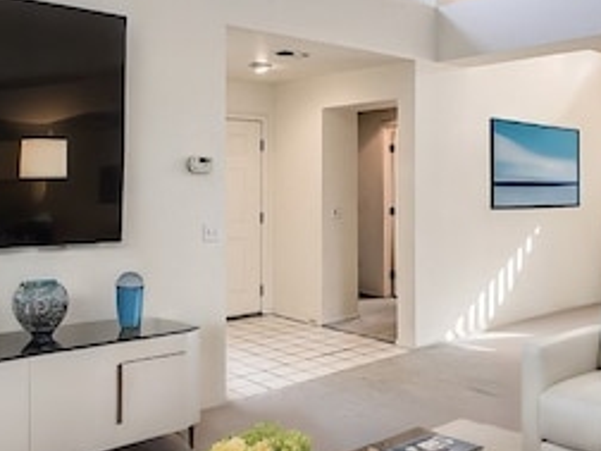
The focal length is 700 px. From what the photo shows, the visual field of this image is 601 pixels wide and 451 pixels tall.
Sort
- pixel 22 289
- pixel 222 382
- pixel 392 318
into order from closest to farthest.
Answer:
pixel 22 289
pixel 222 382
pixel 392 318

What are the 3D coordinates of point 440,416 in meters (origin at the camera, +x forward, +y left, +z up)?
(4.12, -0.84, -1.11)

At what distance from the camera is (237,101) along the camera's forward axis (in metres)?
6.96

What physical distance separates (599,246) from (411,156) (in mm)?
3532

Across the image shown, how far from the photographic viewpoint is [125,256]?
413 cm

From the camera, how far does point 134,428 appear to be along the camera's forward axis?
3.59 meters

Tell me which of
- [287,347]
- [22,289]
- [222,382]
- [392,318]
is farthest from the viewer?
[392,318]

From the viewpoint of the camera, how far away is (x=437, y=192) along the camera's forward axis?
588 centimetres

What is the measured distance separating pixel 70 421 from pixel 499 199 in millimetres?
4431

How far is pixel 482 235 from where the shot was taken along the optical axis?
251 inches

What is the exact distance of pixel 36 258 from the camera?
150 inches

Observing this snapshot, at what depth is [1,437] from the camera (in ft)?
10.4

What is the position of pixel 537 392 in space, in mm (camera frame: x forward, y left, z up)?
(3060, -1064, -736)

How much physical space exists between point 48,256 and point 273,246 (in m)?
3.66

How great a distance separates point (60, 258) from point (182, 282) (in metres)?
0.74

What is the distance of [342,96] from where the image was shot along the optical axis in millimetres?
6335

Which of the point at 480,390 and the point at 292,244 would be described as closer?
the point at 480,390

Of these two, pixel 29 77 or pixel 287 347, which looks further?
pixel 287 347

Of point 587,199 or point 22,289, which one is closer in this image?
point 22,289

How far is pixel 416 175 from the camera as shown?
224 inches

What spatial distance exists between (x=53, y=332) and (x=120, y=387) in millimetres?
428

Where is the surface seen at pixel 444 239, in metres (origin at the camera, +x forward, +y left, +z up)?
(6.00, -1.28, -0.12)

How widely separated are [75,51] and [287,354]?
9.79 ft
